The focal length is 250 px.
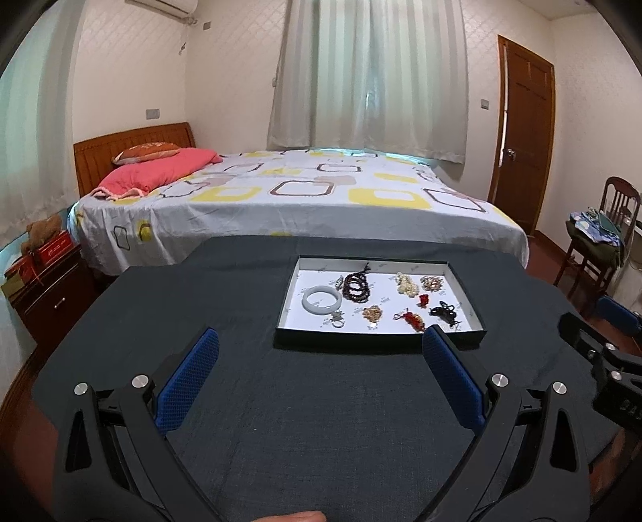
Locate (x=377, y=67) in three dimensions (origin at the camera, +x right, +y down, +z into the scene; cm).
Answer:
(44.3, -150.3, 147.5)

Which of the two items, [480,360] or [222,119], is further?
[222,119]

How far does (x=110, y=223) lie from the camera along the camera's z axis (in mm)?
767

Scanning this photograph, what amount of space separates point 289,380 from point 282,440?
0.086 m

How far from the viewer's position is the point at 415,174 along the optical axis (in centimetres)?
125.1

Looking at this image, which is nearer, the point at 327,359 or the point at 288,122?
the point at 327,359

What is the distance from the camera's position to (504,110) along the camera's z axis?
147.7cm

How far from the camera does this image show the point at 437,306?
0.414 meters

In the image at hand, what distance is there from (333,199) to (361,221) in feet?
0.389

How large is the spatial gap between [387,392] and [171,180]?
4.482ft

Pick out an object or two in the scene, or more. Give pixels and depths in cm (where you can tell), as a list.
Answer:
- white floor [295,301]: 43.2 cm
- table [240,401]: 26.0 cm
- dark bead bracelet [357,285]
- bed [301,200]: 73.1 cm
- white bangle [322,300]
- wooden nightstand [48,297]

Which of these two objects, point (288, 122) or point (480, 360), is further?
point (288, 122)

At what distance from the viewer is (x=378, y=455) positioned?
202mm

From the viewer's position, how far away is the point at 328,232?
703 mm

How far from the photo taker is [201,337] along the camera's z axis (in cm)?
9.5

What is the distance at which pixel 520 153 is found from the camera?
1.629 metres

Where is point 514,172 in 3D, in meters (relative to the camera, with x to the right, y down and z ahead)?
(1.864, -0.841, 1.733)

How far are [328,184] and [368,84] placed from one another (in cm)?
131.3
